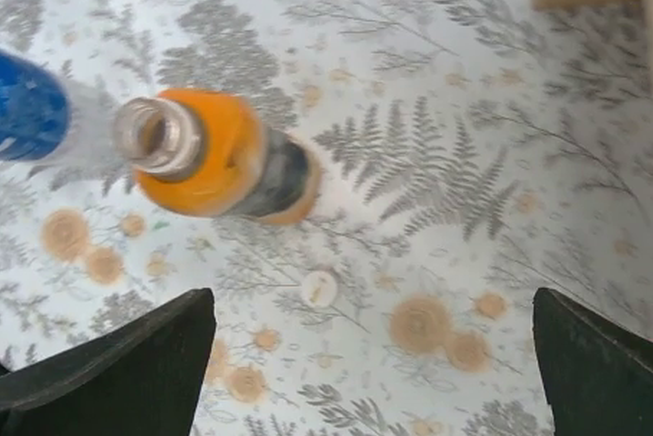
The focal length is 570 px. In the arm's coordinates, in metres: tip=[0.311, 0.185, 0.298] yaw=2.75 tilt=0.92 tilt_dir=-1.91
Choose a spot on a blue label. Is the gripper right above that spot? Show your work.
Blue label: at (26, 123)
Spot straight below the gripper: (402, 271)
Gap right in the picture ≈ -0.206 m
Gap up in the picture ≈ 0.086 m
Picture right, in the arm's axes = (cos(yaw), sin(yaw)) = (cos(2.75), sin(2.75)) = (-0.924, 0.382)
Picture up, in the arm's axes = (-sin(yaw), cos(yaw)) = (-0.382, -0.924)
Move = gap right × picture right + gap up × picture up = -0.206 × (-0.924, 0.382) + 0.086 × (-0.382, -0.924) = (0.157, -0.158) m
Target = tip + move = (0.311, 0.185) + (0.157, -0.158) = (0.468, 0.027) m
Length of the move = √(0.157² + (-0.158)²) = 0.223 m
Lined up (within 0.02 m)? 0.223 ≥ 0.02, so no
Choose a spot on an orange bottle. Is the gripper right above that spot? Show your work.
Orange bottle: at (199, 150)
Spot straight below the gripper: (402, 271)
Gap right in the picture ≈ -0.080 m
Gap up in the picture ≈ 0.057 m
Picture right, in the arm's axes = (cos(yaw), sin(yaw)) = (cos(2.75), sin(2.75)) = (-0.924, 0.382)
Picture up, in the arm's axes = (-sin(yaw), cos(yaw)) = (-0.382, -0.924)
Move = gap right × picture right + gap up × picture up = -0.080 × (-0.924, 0.382) + 0.057 × (-0.382, -0.924) = (0.052, -0.083) m
Target = tip + move = (0.311, 0.185) + (0.052, -0.083) = (0.363, 0.102) m
Length of the move = √(0.052² + (-0.083)²) = 0.098 m
Lined up (within 0.02 m)? 0.098 ≥ 0.02, so no
